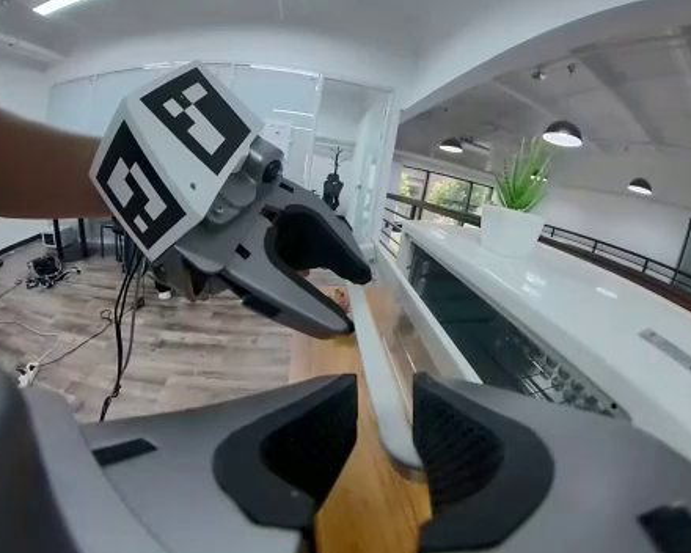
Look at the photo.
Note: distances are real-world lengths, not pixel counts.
* **est. distance the spot at (473, 238) to the spot at (171, 325):** 6ft
* **depth of the spot at (171, 325):** 5ft
* **estimated 3D distance, the spot at (434, 239) to the spot at (297, 173):** 10ft
* **the spot at (473, 238) camera distance:** 1ft
* **the spot at (303, 129) depth from viewpoint:** 9ft
* **the spot at (297, 173) distance from viewpoint:** 9ft
* **camera depth of the spot at (280, 123):** 8ft
